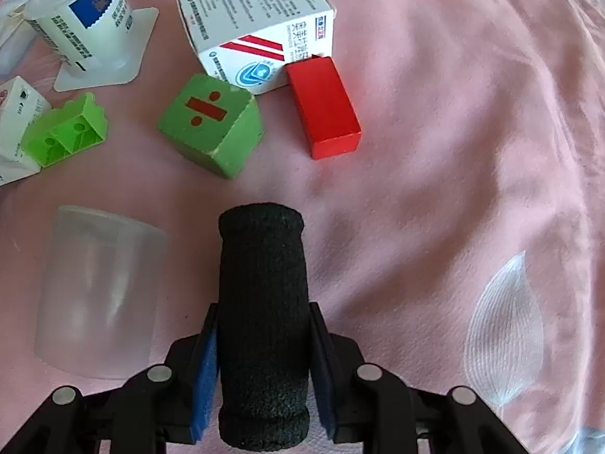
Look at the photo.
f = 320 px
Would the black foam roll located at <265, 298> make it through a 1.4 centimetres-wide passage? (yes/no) No
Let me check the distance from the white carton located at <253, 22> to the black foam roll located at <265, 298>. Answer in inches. ~3.8 inches
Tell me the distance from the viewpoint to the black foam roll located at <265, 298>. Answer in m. ~0.095 metres
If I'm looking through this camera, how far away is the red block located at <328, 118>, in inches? ~4.5 inches
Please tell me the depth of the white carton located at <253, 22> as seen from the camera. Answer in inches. ~3.8 inches
